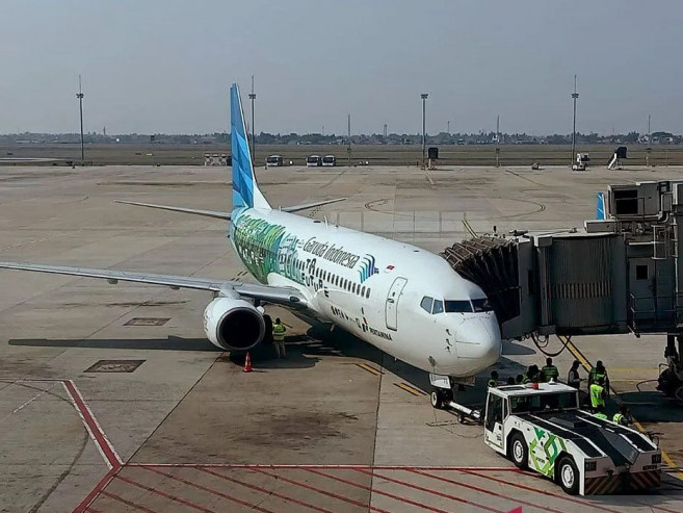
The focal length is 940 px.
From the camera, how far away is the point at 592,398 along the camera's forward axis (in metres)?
23.8

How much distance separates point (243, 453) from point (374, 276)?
25.3ft

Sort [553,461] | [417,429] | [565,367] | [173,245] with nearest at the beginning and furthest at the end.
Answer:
[553,461] → [417,429] → [565,367] → [173,245]

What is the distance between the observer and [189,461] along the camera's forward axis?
830 inches

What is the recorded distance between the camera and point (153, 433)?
23.2 metres

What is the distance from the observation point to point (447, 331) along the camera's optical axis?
77.2ft

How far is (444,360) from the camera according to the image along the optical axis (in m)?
23.7

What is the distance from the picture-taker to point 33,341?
33483 millimetres

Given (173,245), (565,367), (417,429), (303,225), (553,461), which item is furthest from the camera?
(173,245)

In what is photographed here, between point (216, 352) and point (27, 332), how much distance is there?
791cm

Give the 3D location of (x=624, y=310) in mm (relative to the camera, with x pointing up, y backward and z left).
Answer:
(-1445, -25352, -7556)

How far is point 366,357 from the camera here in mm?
31295

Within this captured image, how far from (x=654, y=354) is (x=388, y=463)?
14931 millimetres

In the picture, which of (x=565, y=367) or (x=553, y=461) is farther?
(x=565, y=367)

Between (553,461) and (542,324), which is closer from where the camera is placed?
(553,461)

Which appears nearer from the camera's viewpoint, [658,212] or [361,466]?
[361,466]

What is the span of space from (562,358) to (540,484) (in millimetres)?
12601

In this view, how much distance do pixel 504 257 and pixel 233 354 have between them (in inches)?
411

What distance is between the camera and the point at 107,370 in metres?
29.5

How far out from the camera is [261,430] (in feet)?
77.1

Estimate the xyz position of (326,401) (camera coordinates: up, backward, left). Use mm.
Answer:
(-4003, -26169, 404)

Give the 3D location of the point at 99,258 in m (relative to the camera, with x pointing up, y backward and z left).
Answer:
(-0.12, -54.41, 14.00)

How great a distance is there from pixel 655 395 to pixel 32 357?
1960 centimetres
